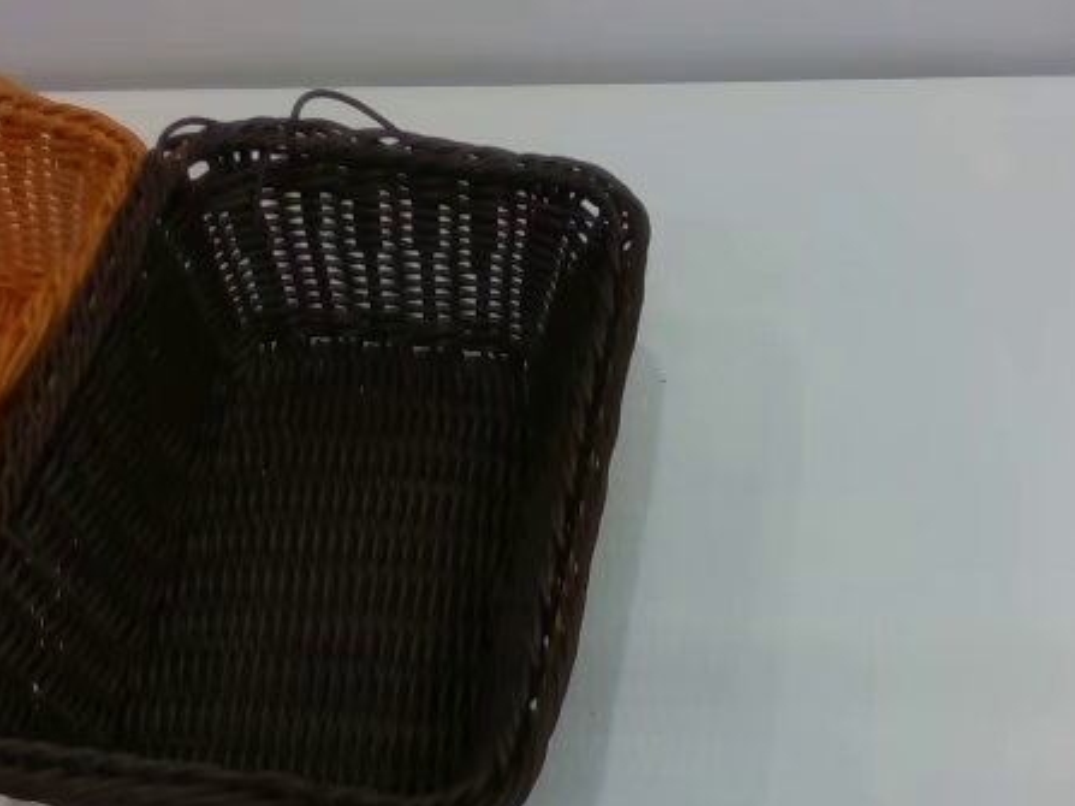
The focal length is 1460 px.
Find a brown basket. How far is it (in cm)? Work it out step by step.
Pixel: (263, 595)
Edge pixels: (7, 434), (591, 556)
Span in pixels = √((591 - 7)² + (556 - 434)²) = 597 px
True span ≈ 21.1 cm
Distance = focal length · true span / span in pixels = 1460 · 21.1 / 597 = 51.6 cm
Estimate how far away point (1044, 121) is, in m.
0.732
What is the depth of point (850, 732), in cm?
52.7
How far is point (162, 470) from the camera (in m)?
0.588
